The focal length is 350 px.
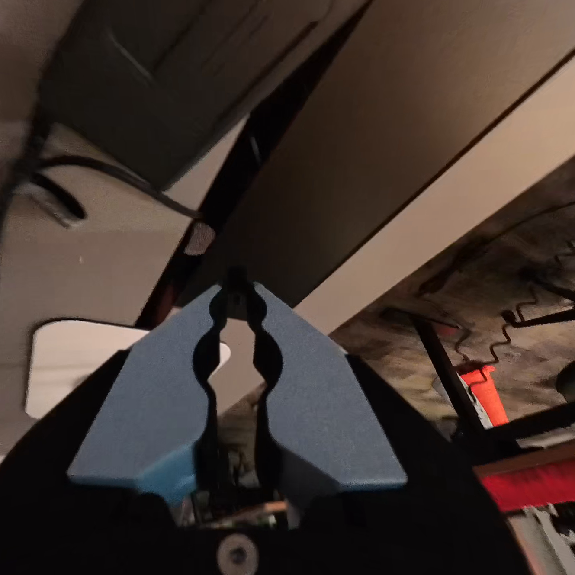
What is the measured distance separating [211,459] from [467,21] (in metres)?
0.185

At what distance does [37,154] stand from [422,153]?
0.185m

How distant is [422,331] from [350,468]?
76.51 inches

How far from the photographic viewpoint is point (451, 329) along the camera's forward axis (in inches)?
80.99

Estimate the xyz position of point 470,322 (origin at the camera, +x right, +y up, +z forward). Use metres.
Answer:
(0.983, -0.221, 2.098)

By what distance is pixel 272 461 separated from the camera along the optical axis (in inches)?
2.73

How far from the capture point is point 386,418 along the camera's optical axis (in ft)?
0.255

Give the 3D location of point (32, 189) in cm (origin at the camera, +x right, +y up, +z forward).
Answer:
(-11.9, 4.5, 15.0)

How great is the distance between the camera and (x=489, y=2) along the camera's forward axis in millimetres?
155

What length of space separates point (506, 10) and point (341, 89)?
0.064m

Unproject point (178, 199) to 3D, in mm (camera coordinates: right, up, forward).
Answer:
(-61, 46, 187)

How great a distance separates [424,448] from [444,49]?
163 millimetres

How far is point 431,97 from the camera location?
180 mm

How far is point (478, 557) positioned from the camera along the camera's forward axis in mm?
55

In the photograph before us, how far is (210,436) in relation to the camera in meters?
0.068

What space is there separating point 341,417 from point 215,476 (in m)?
3.190

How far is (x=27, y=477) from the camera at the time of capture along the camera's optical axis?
5.4 centimetres

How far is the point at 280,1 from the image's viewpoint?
0.116 meters
